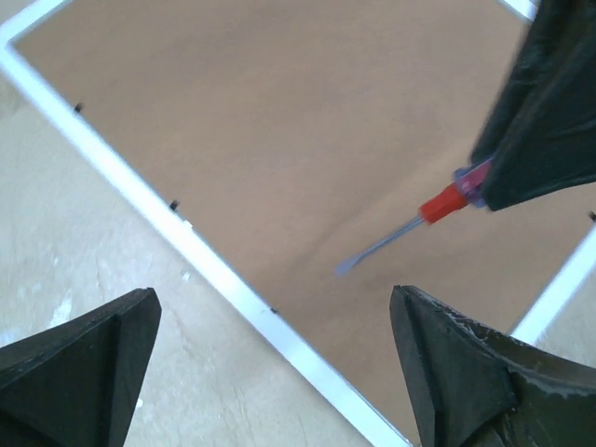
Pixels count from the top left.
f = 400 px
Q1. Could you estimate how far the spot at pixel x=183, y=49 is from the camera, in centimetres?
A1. 31.2 centimetres.

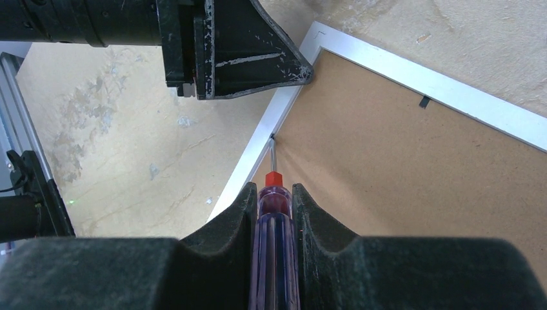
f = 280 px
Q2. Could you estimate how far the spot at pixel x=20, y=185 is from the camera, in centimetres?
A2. 42.3 centimetres.

